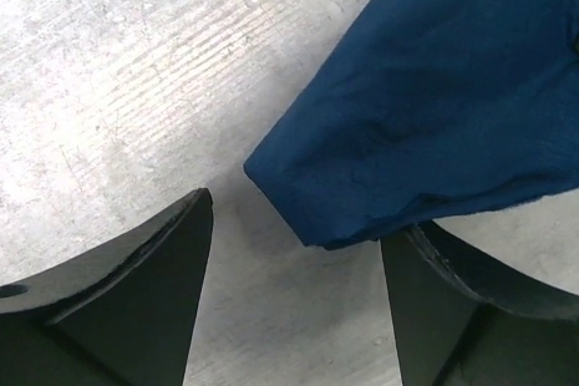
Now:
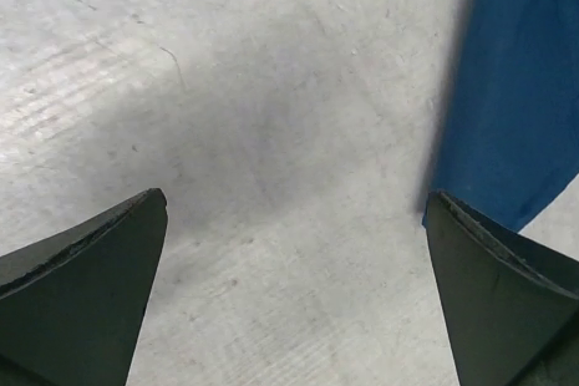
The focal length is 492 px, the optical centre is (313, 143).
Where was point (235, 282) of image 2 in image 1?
hidden
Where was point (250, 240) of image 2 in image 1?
hidden
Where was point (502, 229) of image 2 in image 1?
on the gripper
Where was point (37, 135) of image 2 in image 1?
out of view
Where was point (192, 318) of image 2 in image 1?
out of view
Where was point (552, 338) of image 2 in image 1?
on the gripper
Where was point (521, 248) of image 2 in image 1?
on the gripper
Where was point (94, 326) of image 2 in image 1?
on the gripper
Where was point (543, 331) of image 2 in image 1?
on the gripper
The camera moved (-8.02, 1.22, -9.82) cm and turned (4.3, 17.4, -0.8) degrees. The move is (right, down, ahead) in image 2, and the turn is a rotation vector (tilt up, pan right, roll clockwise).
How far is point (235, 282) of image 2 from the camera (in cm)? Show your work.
In image 1: hidden, so can't triangulate
Depth ~ 22.3 cm
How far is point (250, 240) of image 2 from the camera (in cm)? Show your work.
In image 1: hidden, so can't triangulate
Depth ~ 22.4 cm
